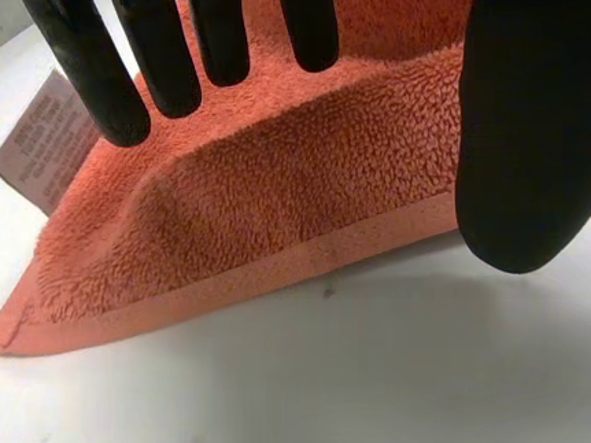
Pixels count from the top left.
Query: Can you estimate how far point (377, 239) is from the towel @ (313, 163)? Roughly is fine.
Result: 3 cm
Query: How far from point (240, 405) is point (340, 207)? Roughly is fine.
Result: 7 cm
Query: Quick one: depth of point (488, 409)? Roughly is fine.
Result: 13 cm
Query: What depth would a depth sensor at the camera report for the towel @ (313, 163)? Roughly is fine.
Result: 18 cm
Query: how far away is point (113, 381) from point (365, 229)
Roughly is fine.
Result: 10 cm
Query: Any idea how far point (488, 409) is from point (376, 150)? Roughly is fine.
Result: 8 cm
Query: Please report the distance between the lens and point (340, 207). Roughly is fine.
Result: 18 cm
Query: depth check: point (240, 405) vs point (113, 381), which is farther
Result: Point (113, 381)
